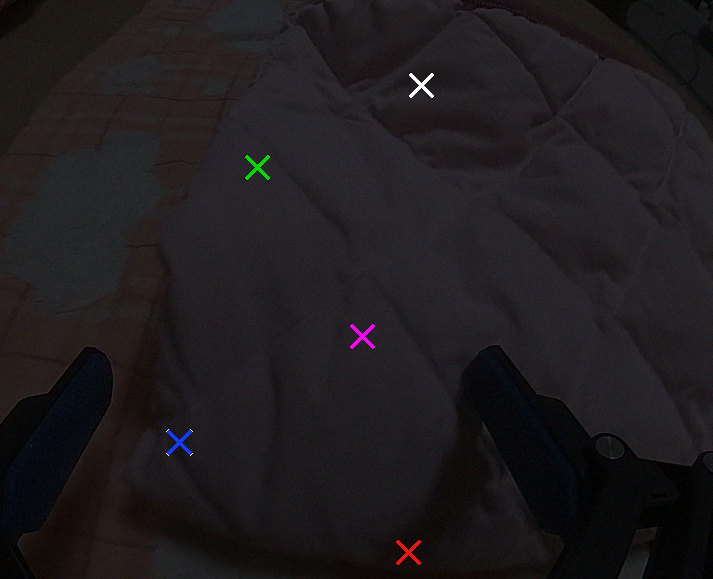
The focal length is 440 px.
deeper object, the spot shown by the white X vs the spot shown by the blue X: the spot shown by the white X
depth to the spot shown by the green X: 12.9 cm
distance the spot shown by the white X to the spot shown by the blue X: 17.1 cm
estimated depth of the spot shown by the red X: 11.8 cm
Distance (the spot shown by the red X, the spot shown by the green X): 12.8 cm
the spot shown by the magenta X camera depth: 11.1 cm
